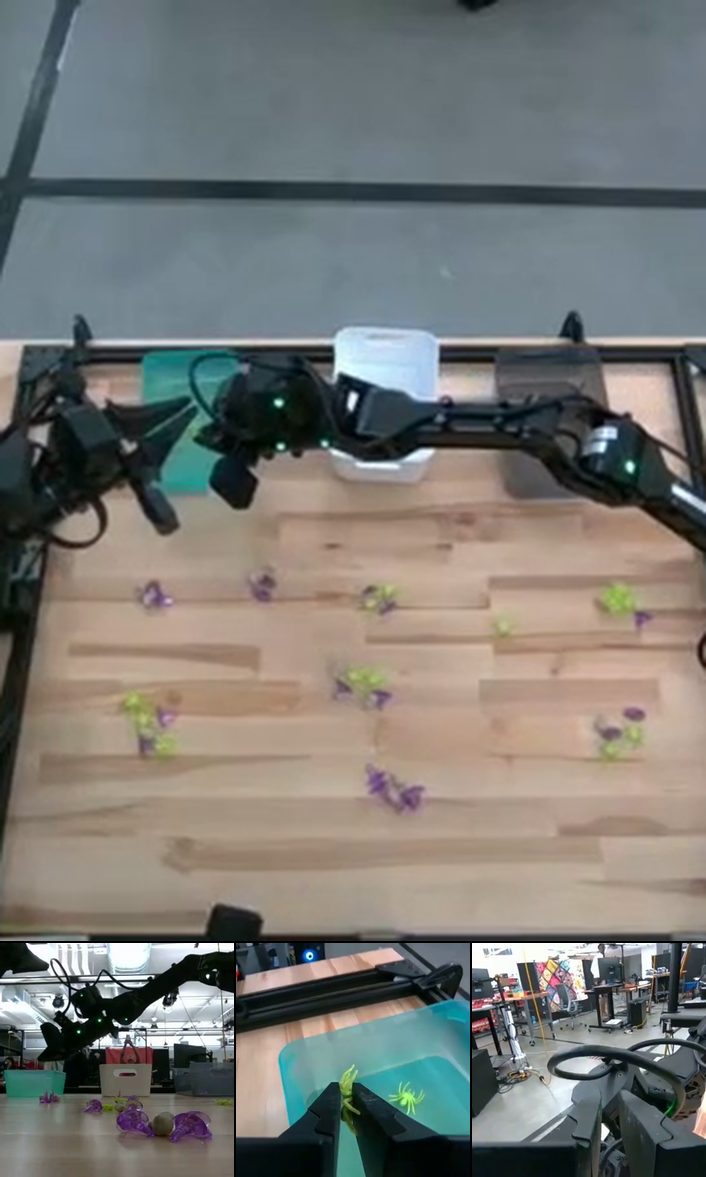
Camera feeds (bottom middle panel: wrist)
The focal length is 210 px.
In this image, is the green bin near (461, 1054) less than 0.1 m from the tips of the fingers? no
